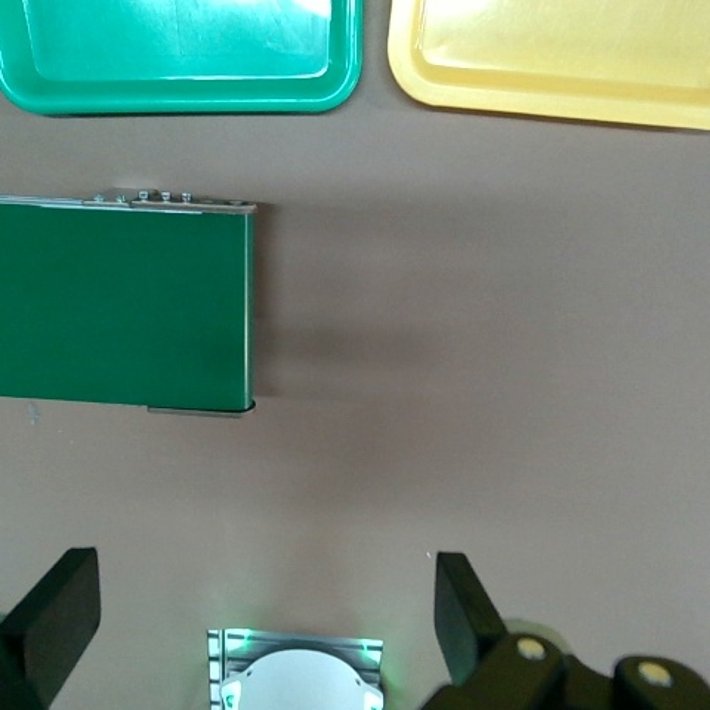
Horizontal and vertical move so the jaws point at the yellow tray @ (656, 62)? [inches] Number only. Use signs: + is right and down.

(9.8, -9.2)

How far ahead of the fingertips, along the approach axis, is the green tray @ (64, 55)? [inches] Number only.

10.7

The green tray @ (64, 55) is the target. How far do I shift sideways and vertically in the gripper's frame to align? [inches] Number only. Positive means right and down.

(-6.4, -9.6)

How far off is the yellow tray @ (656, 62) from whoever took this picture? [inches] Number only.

15.2

